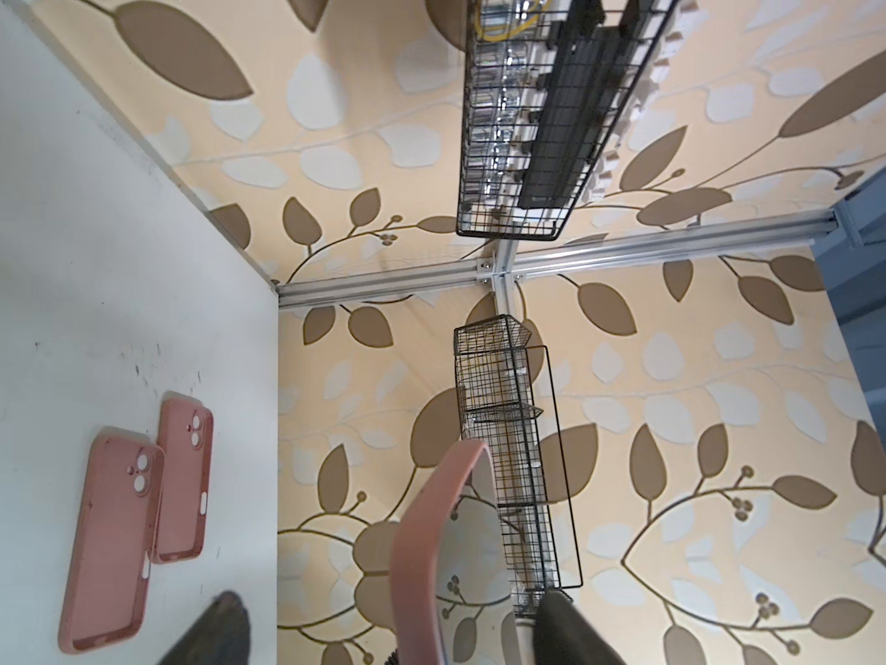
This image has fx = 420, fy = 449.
Question: how far is the pink phone case at x=120, y=498 in front of gripper along the direction its pointing
A rough figure will do. Write numbers in words.
Answer: twenty-two centimetres

Question: Say whether the arm needs to shift left or right to align with the pink phone case at x=120, y=498.
Answer: left

